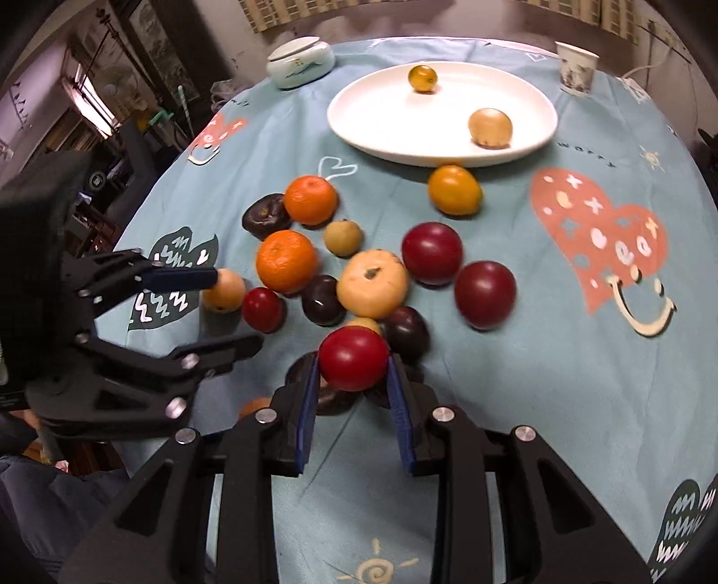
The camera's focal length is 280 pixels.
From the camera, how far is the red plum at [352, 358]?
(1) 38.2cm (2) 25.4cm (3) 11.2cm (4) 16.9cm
(3)

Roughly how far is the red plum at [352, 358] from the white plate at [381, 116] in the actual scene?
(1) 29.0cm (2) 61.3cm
(1)

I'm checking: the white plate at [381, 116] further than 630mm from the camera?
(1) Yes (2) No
(2)

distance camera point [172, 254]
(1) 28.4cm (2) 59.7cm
(1)

